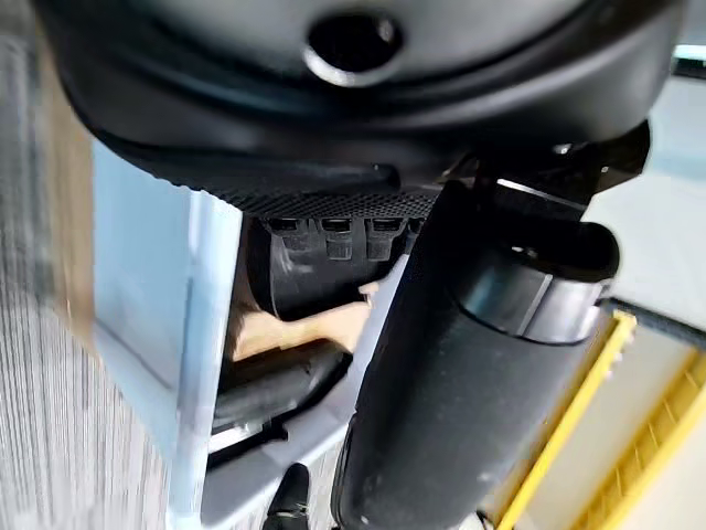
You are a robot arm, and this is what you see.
What's the depth to the surface at (x=125, y=29) (mm)?
42 mm
Which is nearer to the camera, would you say: the surface at (x=507, y=391) or the surface at (x=45, y=350)?
The surface at (x=507, y=391)
depth from camera for the surface at (x=22, y=163)
(Unit: mm)
446 mm
Distance of the surface at (x=376, y=484) from the lens (mm)?
74 mm
The surface at (x=43, y=460) — depth (mm)?
623 mm
distance camera the surface at (x=284, y=170)
(Unit: mm)
62 mm
how far away is the surface at (x=22, y=163) from the surface at (x=43, y=460)
(Unit: mm)
547 mm
